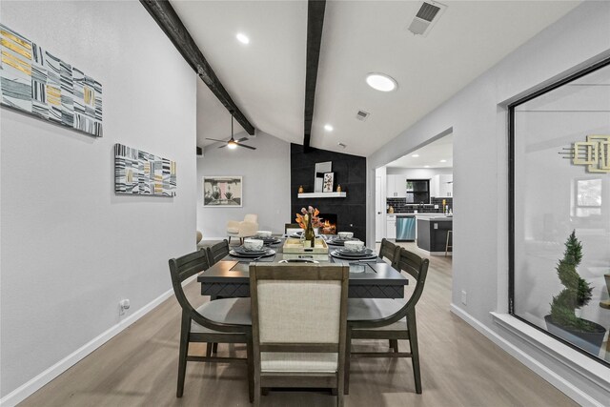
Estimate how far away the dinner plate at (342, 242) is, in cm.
261.3
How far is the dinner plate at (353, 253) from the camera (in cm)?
203.3
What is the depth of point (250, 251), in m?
2.043
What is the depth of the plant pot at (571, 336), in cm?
179.5
